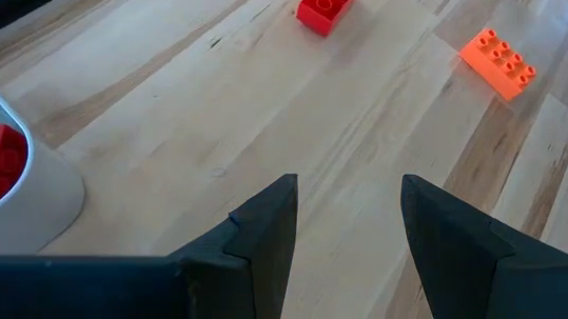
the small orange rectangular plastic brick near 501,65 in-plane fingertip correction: Right: 149 millimeters, up: 8 millimeters
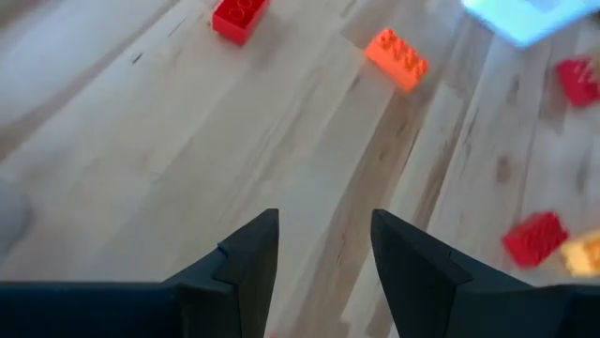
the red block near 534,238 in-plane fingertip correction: Right: 219 millimeters, down: 108 millimeters
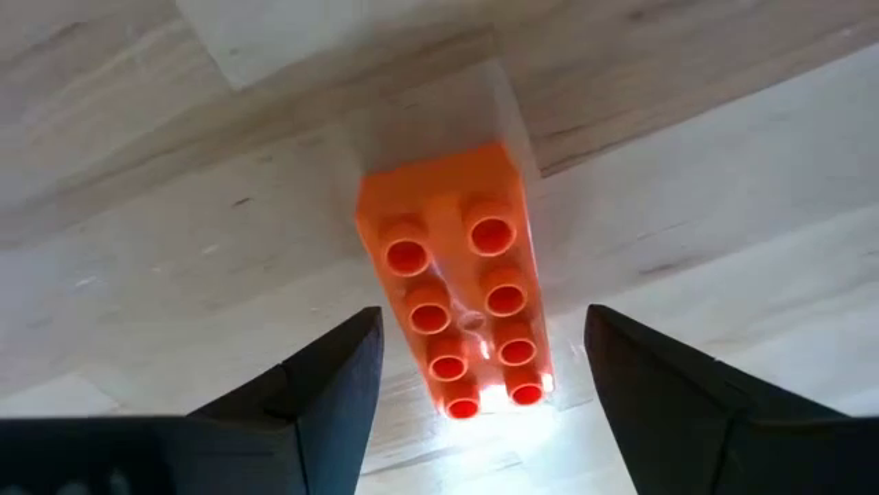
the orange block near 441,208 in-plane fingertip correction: Left: 12 millimeters, up: 34 millimeters
